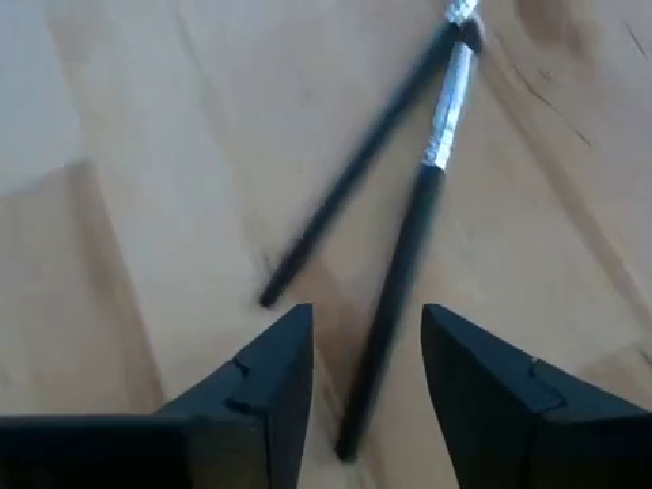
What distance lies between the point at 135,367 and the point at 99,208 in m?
0.051

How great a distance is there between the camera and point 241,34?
0.493ft

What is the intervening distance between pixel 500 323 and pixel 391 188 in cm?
4.9

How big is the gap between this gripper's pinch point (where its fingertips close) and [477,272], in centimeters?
3.6

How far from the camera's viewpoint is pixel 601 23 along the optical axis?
0.460 feet

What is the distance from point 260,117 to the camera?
142 mm

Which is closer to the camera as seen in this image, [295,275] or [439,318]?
[439,318]

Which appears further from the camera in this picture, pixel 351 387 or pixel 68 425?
pixel 351 387

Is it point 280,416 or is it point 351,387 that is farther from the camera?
point 351,387

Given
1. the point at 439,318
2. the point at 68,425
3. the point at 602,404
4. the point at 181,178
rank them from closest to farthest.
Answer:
the point at 68,425 < the point at 602,404 < the point at 439,318 < the point at 181,178

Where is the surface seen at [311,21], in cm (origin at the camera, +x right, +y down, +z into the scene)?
(-0.5, -7.6, 14.9)

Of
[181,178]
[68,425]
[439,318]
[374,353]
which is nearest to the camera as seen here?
[68,425]

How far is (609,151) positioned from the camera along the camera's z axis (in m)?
0.130

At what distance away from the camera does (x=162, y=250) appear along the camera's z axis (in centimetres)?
13.4

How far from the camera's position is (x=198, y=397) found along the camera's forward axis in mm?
62

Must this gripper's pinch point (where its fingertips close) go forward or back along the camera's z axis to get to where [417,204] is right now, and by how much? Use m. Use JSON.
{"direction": "forward", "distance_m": 0.018}

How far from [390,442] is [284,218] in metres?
0.069

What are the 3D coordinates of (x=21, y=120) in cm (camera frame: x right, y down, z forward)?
(-10.3, -4.2, 15.0)

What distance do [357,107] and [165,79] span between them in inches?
2.60

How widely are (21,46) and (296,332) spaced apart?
15.2cm

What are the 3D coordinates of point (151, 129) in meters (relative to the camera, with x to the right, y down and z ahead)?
(-0.057, -0.037, 0.144)

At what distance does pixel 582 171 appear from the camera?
12.9cm

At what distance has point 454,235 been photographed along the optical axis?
0.418 ft

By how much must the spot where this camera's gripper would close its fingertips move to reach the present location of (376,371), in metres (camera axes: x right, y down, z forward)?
(0.001, 0.015, 0.008)

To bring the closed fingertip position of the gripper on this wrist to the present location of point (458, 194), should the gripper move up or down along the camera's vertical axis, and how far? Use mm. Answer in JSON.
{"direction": "up", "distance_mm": 33}

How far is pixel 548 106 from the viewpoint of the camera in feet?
0.442

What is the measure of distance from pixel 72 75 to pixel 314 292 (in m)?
0.114
